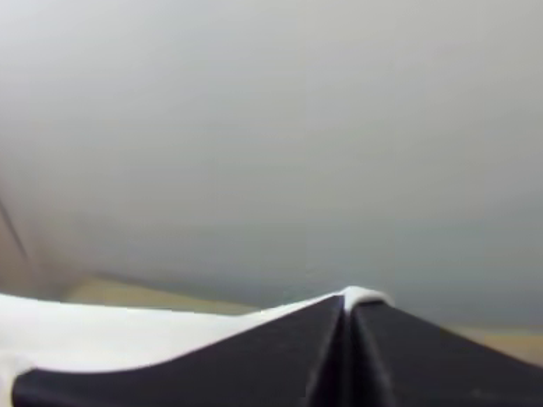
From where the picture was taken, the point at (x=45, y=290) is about 51.0 inches away.
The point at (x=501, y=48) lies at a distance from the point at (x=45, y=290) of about 52.1 inches.
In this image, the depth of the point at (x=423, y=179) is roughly 21.7 inches.
